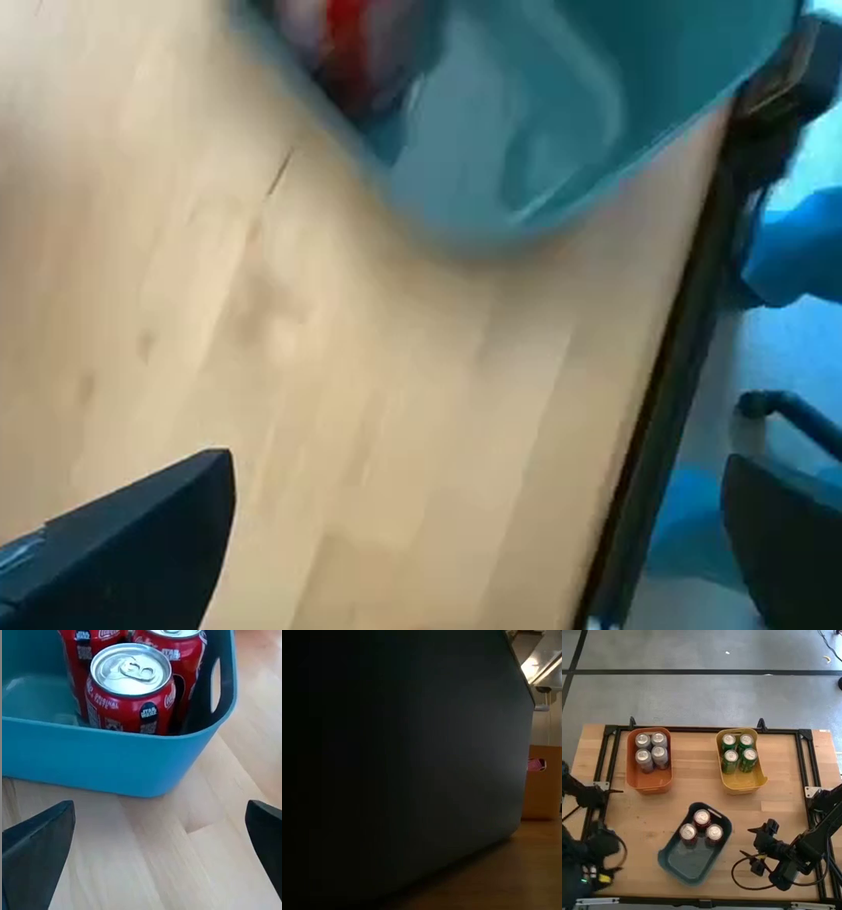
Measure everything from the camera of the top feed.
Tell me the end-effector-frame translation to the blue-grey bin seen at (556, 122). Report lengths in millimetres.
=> right: 80 mm; up: 61 mm; forward: 305 mm
